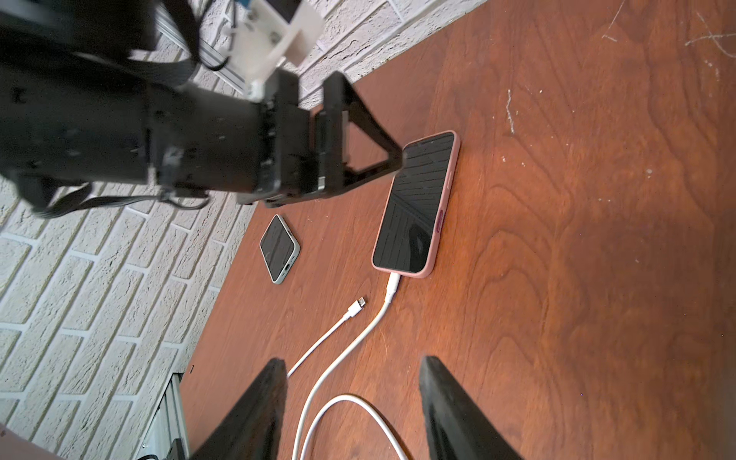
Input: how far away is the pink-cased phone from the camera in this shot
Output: The pink-cased phone sits about 23.7 cm away.
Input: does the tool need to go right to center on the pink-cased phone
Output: yes
